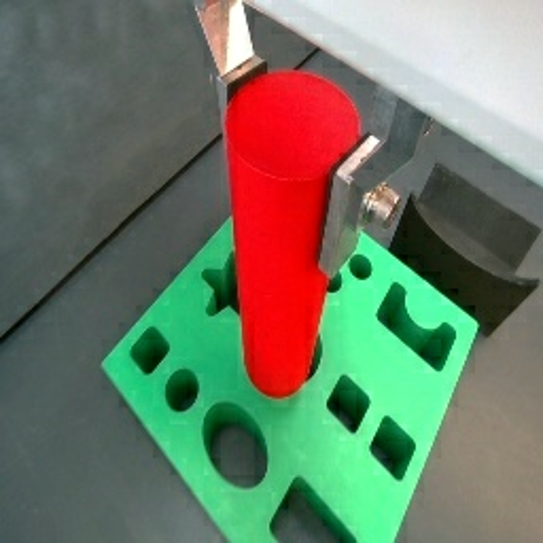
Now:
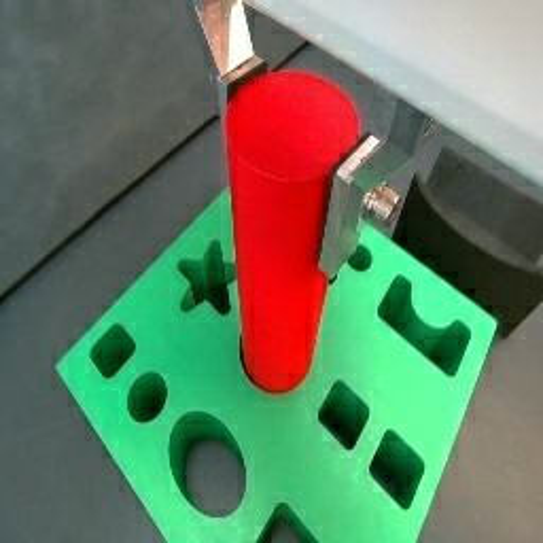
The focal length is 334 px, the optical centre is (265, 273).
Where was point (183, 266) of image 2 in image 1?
[207, 275]
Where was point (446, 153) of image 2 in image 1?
[439, 168]
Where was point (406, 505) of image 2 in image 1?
[399, 478]
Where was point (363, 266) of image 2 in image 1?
[364, 274]
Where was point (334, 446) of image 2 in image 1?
[340, 430]
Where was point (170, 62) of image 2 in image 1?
[186, 81]
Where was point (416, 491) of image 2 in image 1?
[408, 466]
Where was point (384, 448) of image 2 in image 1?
[382, 431]
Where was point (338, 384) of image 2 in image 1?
[343, 378]
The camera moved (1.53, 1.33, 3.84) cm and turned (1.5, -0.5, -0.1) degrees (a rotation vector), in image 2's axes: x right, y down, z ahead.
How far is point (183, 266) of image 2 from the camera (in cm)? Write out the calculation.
Same point in image 1: (207, 275)
Lens distortion: small
Without the rotation = (207, 275) rotated by (-1.5, 0.5, 0.1) degrees = (210, 284)
Parallax in x = 210 - 183 = 27 px
Pixels from centre = 210 - 265 = -55 px
Depth = (focal length × move right - pixels from centre × move ahead) / parallax = (334 × 1.53 - (-55) × 3.84) / 27 = (511.02 - (-211.2)) / 27 = 722.22 / 27 = 26.7 cm
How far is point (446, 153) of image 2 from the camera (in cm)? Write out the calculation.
Same point in image 1: (439, 168)
Lens distortion: small, but non-square pixels can throw off triangulation
Estimated depth ≈ 35.0 cm
